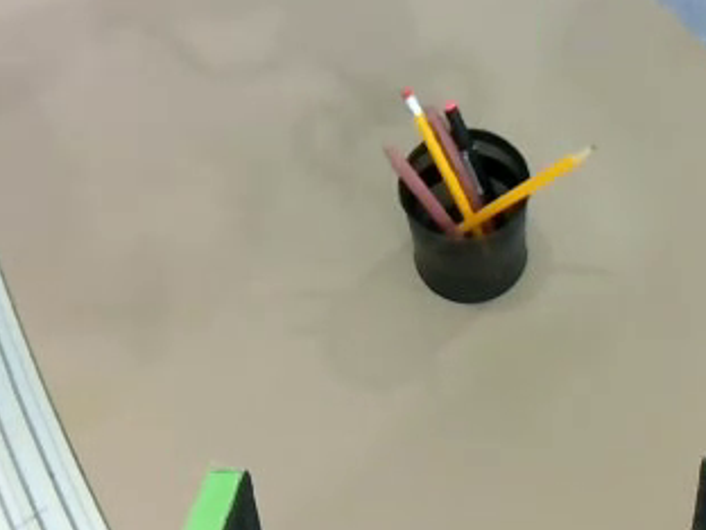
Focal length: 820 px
1. Please report how much more distance separates the camera from the surface at column 5, row 433 than from the surface at column 313, row 431. Reply in plain English.
Around 0.188 m deeper.
2. what is distance of the holder at column 469, row 261 to the camera
Reply in plain English.
The camera is 0.522 m from the holder at column 469, row 261.
3. i need the depth for the surface at column 668, row 28
Reply in plain English.
Its depth is about 0.652 m.
4. Which is at a greater distance from the camera, the surface at column 510, row 229 or the surface at column 155, row 311? Reply in plain English.
The surface at column 155, row 311 is deeper.
5. depth of the surface at column 508, row 284
Reply in plain English.
It's roughly 0.566 m from the lens.
6. I need to know: is the surface at column 458, row 406 over 1 m from the camera? (Y/N)
N
7. Please give distance of the surface at column 510, row 229 from the holder at column 469, row 261. Reply in plain English.
Straight line: 0.036 m.
